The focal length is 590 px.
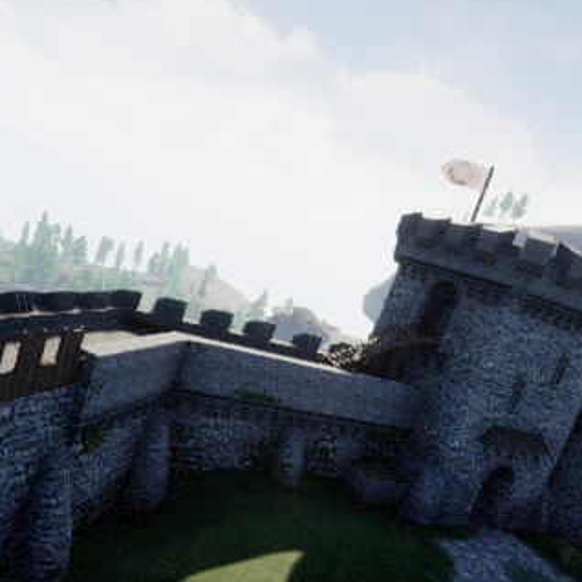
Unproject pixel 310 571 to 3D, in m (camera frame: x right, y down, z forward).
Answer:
(0.75, 11.89, 23.96)

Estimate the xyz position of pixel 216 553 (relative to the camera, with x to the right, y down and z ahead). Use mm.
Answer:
(-3222, 11364, 24092)

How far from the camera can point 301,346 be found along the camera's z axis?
121 ft

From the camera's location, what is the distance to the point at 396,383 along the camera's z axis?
36103 millimetres

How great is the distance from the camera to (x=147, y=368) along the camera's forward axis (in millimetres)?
24623

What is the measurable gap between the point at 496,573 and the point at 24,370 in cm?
2616

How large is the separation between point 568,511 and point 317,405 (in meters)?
22.3

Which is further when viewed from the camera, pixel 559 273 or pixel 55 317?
pixel 559 273

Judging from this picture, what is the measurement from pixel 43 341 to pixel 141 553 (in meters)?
11.5

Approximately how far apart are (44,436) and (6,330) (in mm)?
4503

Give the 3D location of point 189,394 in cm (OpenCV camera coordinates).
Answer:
(-523, 536, 2897)

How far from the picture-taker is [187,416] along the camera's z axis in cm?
2958

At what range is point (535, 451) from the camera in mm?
37424

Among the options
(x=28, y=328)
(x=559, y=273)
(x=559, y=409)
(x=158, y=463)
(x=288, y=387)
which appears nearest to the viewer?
(x=28, y=328)

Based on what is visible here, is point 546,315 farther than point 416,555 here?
Yes

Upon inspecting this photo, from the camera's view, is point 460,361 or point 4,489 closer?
point 4,489

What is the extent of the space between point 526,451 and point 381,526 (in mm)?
11229

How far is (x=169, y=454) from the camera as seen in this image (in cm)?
2957

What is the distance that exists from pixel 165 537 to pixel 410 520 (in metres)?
15.2

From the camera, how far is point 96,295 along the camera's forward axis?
27.0m

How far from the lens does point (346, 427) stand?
1364 inches

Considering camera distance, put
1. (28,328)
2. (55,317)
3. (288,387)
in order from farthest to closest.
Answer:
(288,387) > (55,317) > (28,328)

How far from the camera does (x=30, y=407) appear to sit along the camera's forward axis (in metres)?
18.0
